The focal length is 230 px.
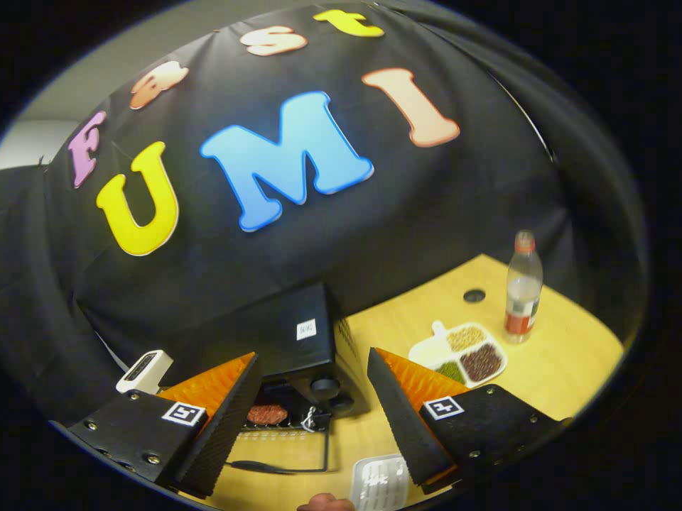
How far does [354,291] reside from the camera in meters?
0.576

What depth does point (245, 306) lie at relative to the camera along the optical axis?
1.817 ft

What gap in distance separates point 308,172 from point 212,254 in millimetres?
325

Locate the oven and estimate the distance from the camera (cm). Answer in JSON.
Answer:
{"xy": [290, 333], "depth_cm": 31.4}

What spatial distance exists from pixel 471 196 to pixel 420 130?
236 millimetres

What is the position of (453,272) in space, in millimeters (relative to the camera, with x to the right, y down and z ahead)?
(332, 52, 605)

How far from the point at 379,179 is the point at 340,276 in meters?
0.278

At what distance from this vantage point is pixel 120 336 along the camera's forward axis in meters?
0.427

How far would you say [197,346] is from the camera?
0.360m

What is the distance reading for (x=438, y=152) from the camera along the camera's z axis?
48.5 centimetres

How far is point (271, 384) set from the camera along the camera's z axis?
0.251 meters

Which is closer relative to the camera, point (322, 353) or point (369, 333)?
point (322, 353)

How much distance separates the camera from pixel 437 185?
51.0 cm

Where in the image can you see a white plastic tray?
(379, 479)

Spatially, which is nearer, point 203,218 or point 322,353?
point 322,353

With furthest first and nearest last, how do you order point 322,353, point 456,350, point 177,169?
point 177,169, point 456,350, point 322,353

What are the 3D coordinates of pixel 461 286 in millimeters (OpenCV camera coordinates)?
(320, 88, 533)

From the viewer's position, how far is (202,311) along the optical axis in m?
0.535

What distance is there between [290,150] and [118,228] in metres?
0.573

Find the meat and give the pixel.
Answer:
(266, 414)
